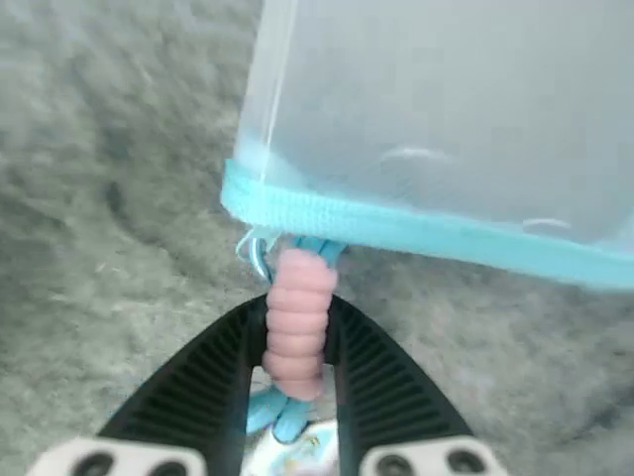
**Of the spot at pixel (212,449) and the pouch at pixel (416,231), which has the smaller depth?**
Of the spot at pixel (212,449) and the pouch at pixel (416,231), the lower depth value goes to the spot at pixel (212,449).

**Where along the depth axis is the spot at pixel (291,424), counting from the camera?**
Measured from the camera, the spot at pixel (291,424) is 13.2 cm away.

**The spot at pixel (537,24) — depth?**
The range from the camera to the spot at pixel (537,24) is 11.7 cm.

